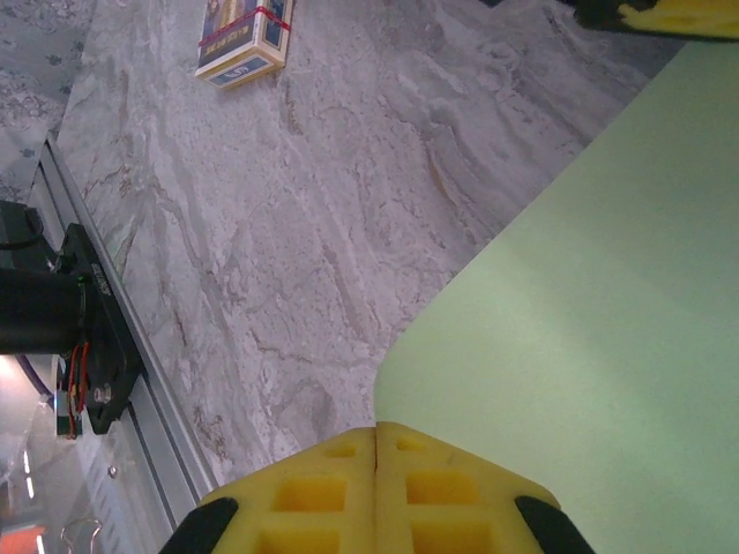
- Relative to the camera, is the small card box at [245, 39] farther off than pixel [140, 407]? (yes/no)
- No.
- Tell me the distance from the viewpoint to pixel [30, 62].
- About 48.4cm.
- Tell me the distance between the camera and pixel [378, 174].
- About 17.5cm.
- Range to pixel [540, 292]?
- About 12.6cm.
- Find the depth of pixel [529, 182].
- About 13.4cm.
- Report the depth value at pixel [82, 59].
- About 47.9cm.
- Tell me how far it is between pixel [540, 292] and the small card box at [245, 39].
- About 18.7cm.
